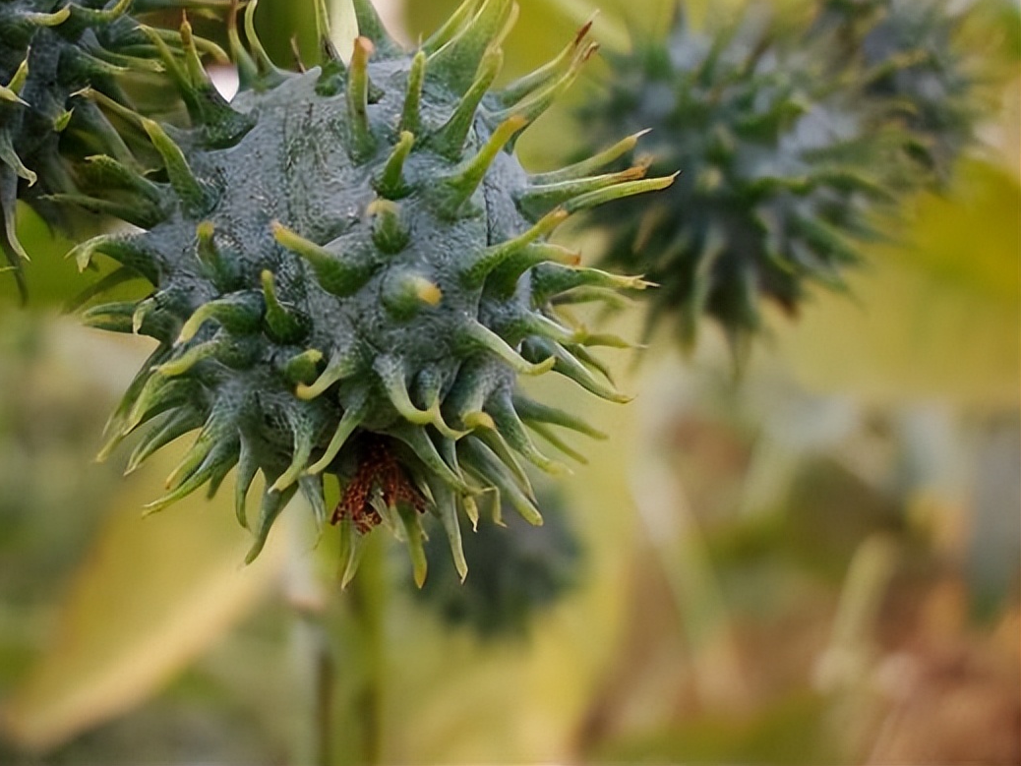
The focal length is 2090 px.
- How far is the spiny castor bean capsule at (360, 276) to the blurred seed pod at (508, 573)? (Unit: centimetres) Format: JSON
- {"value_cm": 5.7}
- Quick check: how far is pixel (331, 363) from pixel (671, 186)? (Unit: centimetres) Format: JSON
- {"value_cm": 3.1}
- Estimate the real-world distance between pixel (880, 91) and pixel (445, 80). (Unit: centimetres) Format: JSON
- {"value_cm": 4.0}
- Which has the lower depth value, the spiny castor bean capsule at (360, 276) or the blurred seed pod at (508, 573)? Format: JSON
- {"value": "spiny castor bean capsule"}
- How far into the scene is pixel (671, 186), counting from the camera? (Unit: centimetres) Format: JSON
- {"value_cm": 11.8}
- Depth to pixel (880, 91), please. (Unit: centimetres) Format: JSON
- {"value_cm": 12.8}
